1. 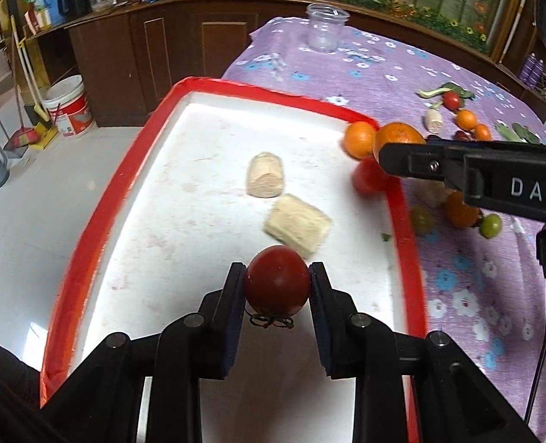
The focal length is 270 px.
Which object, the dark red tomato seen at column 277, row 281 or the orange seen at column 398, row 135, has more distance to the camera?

the orange

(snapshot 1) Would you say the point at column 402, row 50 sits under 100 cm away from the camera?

yep

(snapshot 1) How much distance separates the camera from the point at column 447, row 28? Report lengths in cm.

approximately 89.3 cm

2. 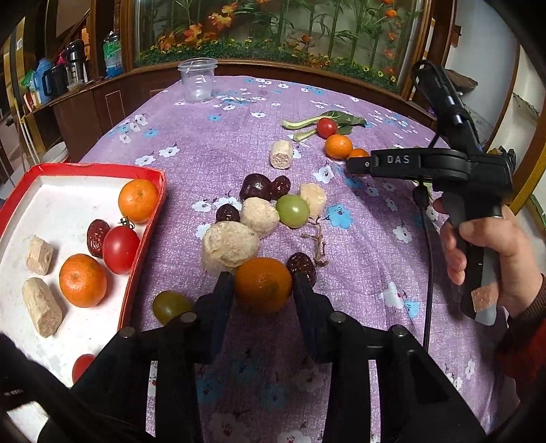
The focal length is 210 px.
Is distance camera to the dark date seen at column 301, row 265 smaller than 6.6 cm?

nope

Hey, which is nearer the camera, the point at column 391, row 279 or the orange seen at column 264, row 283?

the orange seen at column 264, row 283

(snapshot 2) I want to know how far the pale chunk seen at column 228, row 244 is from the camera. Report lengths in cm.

approximately 12.9 cm

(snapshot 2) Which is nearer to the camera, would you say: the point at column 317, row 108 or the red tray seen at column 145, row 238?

the red tray seen at column 145, row 238

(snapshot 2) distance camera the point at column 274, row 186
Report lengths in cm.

approximately 18.5 cm

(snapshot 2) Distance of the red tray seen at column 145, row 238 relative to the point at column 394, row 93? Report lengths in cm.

approximately 156.5 cm

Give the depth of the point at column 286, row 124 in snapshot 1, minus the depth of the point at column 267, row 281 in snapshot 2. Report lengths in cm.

14.1 cm

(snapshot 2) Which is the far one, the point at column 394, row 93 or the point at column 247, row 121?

the point at column 394, row 93

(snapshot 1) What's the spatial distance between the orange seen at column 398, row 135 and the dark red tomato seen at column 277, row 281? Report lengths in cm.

approximately 10.9 cm

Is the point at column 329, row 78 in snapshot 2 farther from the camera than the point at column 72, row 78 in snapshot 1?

nope

